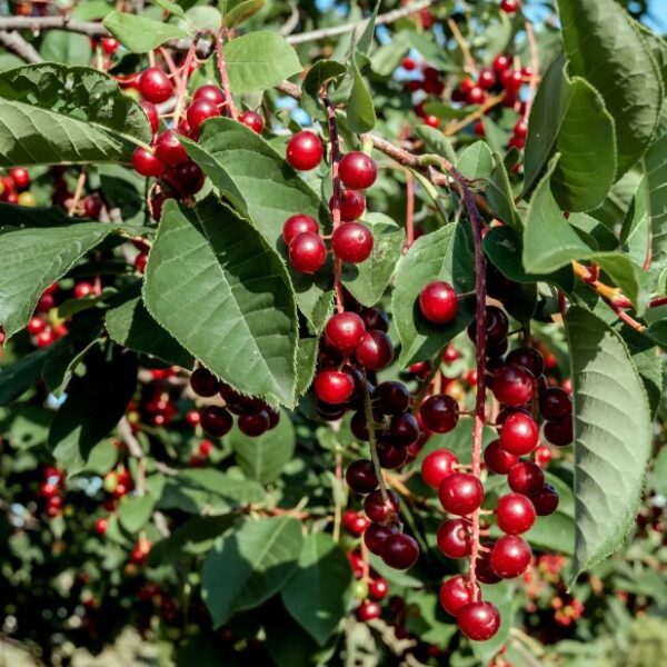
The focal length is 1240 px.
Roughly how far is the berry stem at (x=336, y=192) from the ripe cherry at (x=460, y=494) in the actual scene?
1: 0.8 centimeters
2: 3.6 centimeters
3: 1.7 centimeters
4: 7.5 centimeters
4: 7.5 centimeters

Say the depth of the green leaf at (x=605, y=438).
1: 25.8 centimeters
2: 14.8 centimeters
1: 25.8 centimeters

